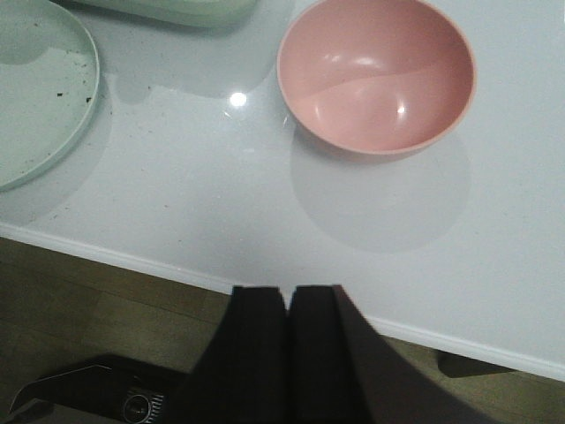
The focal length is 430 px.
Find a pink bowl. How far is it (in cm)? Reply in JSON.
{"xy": [377, 72], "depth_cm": 34.9}
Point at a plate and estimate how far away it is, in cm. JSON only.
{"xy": [49, 65], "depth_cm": 36.2}
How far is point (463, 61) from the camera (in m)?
0.31
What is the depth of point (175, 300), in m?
1.18
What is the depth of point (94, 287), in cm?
119.1
